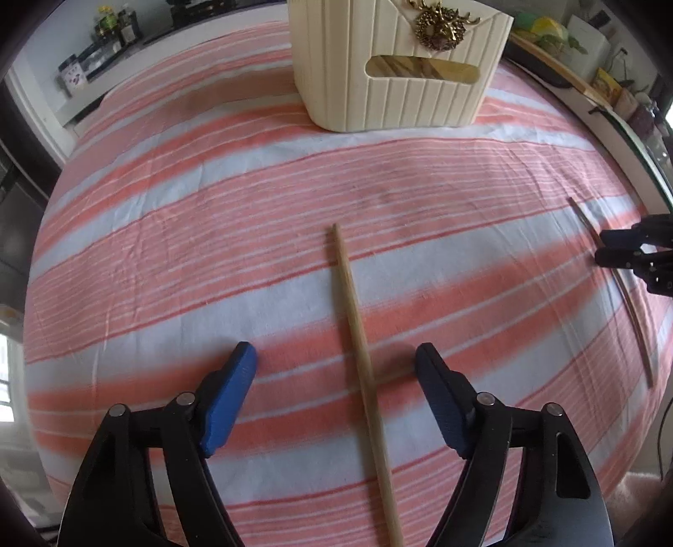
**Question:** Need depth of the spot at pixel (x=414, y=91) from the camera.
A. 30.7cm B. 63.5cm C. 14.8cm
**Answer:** C

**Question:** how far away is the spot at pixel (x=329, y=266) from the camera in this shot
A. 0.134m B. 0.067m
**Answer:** A

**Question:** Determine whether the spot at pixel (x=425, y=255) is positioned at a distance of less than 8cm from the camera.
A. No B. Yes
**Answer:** A

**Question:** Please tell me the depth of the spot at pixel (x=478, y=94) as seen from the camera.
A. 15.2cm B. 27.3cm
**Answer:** A

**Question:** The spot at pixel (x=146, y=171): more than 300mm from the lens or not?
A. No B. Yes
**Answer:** A

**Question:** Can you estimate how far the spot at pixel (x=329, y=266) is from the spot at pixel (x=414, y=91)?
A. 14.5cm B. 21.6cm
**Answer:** A

